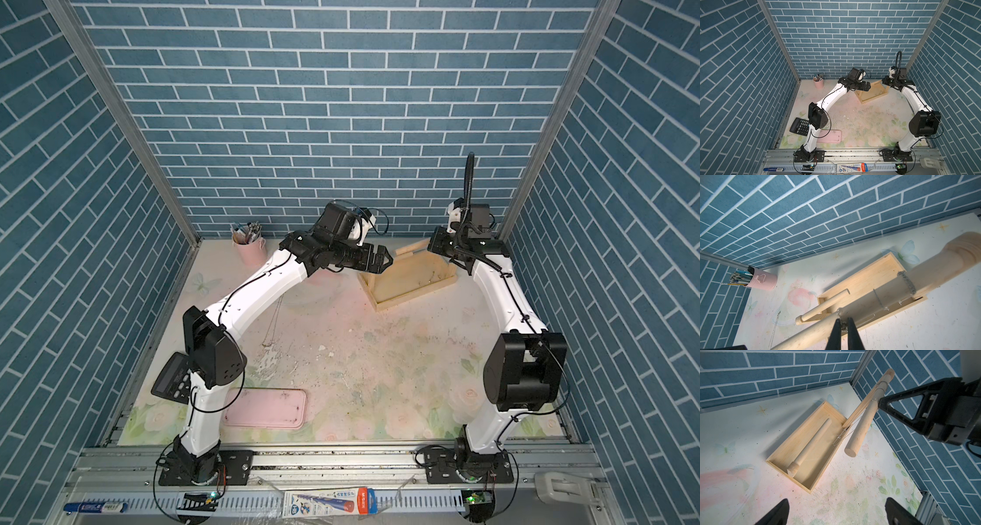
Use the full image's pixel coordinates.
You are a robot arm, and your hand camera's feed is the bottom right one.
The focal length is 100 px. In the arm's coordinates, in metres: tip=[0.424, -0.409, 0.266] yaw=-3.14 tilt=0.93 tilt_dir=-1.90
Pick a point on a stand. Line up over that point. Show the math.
Stand: pixel (818, 458)
Spot straight below the gripper: (806, 491)
Error right in the image ≈ 0.034 m
Error up in the image ≈ 0.099 m
Image right, in the arm's axes = (cos(yaw), sin(yaw)) = (cos(-3.14), sin(-3.14)) = (-1.000, -0.002)
Image up, in the arm's axes = (-sin(yaw), cos(yaw)) = (0.002, -1.000)
Move = error right × image right + error up × image up = 0.034 × (-1.000, -0.002) + 0.099 × (0.002, -1.000) = (-0.034, -0.099) m
New position = tip + move = (0.424, -0.409) + (-0.034, -0.099) = (0.390, -0.508) m
Distance to move = √((-0.034)² + (-0.099)²) = 0.105 m
Already lined up (within 0.02 m)? 0.105 ≥ 0.02, so no
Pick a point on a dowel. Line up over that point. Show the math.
Dowel: pixel (812, 443)
Spot straight below the gripper: (806, 491)
Error right in the image ≈ -0.013 m (measured in the arm's xy plane; from this camera angle, the point appears right of the landing spot)
Error up in the image ≈ 0.093 m
Image right, in the arm's axes = (cos(yaw), sin(yaw)) = (cos(-3.14), sin(-3.14)) = (-1.000, -0.002)
Image up, in the arm's axes = (-sin(yaw), cos(yaw)) = (0.002, -1.000)
Move = error right × image right + error up × image up = -0.013 × (-1.000, -0.002) + 0.093 × (0.002, -1.000) = (0.013, -0.093) m
New position = tip + move = (0.424, -0.409) + (0.013, -0.093) = (0.437, -0.502) m
Distance to move = √(0.013² + (-0.093)²) = 0.094 m
Already lined up (within 0.02 m)? 0.094 ≥ 0.02, so no
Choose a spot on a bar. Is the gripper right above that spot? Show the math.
Bar: pixel (865, 421)
Spot straight below the gripper: (806, 491)
Error right in the image ≈ 0.046 m
Error up in the image ≈ 0.097 m
Image right, in the arm's axes = (cos(yaw), sin(yaw)) = (cos(-3.14), sin(-3.14)) = (-1.000, -0.002)
Image up, in the arm's axes = (-sin(yaw), cos(yaw)) = (0.002, -1.000)
Move = error right × image right + error up × image up = 0.046 × (-1.000, -0.002) + 0.097 × (0.002, -1.000) = (-0.046, -0.097) m
New position = tip + move = (0.424, -0.409) + (-0.046, -0.097) = (0.378, -0.506) m
Distance to move = √((-0.046)² + (-0.097)²) = 0.107 m
Lined up (within 0.02 m)? 0.107 ≥ 0.02, so no
